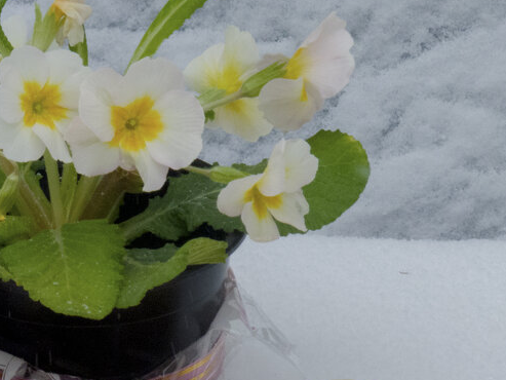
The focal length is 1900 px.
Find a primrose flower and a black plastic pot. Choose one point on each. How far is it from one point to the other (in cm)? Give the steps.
Primrose flower: pixel (137, 122), depth: about 56.2 cm
Black plastic pot: pixel (81, 336), depth: about 59.3 cm
Gap across the image: about 6.6 cm
Depth gap = 59.3 - 56.2 = 3.1 cm
Total distance = sqrt(gap across the image^2 + depth gap^2) = sqrt(6.6^2 + 3.1^2) = 7.3 cm
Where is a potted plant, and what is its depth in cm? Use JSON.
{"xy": [84, 180], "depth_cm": 60.4}
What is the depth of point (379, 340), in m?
0.72
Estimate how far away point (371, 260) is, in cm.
80.2
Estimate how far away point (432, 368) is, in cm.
70.7
